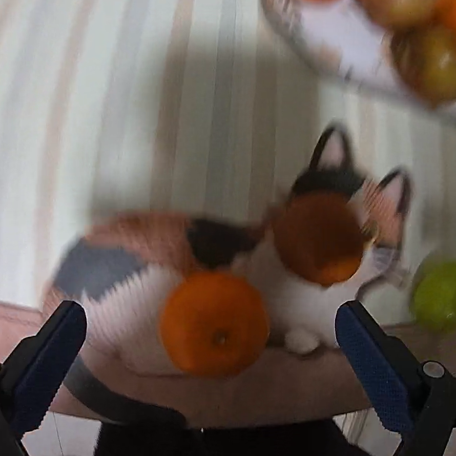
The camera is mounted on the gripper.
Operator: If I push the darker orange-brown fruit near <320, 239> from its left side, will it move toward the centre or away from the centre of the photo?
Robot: Away from the centre.
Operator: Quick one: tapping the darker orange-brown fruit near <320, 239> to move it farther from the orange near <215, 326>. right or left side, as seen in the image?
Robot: Left.
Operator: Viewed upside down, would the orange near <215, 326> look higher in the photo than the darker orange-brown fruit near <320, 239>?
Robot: Yes.
